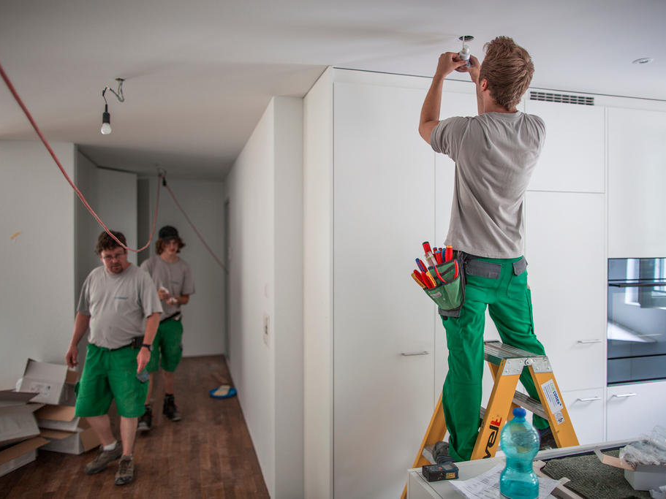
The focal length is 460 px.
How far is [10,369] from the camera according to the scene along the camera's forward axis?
3831mm

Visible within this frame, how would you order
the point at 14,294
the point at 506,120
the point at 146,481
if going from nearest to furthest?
the point at 506,120 → the point at 146,481 → the point at 14,294

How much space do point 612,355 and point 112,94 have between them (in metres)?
3.24

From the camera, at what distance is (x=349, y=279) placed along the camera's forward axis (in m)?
2.22

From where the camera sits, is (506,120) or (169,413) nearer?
(506,120)

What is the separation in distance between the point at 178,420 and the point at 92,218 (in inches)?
87.1

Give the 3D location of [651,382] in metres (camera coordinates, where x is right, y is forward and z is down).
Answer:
(1.87, 2.67, 0.78)

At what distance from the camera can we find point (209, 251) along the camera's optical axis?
6.42 meters

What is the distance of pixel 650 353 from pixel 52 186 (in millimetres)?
4551

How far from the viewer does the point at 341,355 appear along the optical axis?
7.25 ft

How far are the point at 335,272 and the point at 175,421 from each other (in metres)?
2.73

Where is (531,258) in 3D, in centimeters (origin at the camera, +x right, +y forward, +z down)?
(107, 245, 5)

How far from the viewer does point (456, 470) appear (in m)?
1.34

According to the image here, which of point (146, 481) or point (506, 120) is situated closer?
point (506, 120)

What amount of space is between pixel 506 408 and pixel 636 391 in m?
1.61

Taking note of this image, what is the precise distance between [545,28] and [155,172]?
193 inches

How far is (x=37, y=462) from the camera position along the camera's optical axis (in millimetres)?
3312

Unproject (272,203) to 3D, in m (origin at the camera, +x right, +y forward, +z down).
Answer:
(-0.35, 2.68, -0.27)

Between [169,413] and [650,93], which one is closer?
[650,93]

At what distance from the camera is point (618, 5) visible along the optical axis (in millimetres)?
1612

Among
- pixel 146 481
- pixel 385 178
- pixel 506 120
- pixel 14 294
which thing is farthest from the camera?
pixel 14 294

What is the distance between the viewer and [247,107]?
114 inches

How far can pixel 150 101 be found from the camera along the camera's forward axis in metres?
2.77
